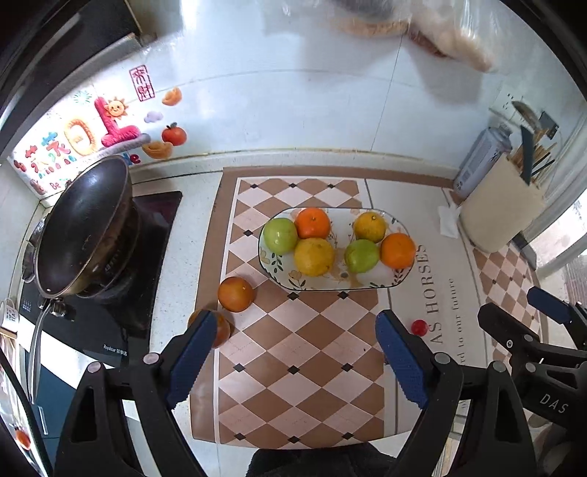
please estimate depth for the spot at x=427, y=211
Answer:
18.1 inches.
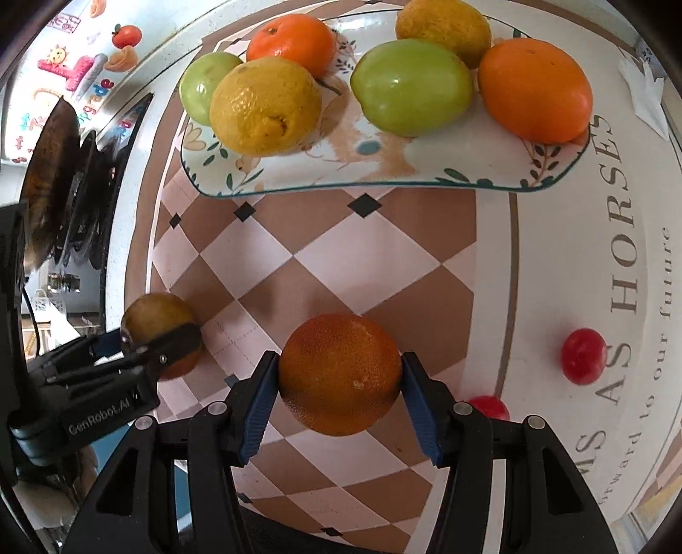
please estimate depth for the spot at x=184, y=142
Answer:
6.2 inches.
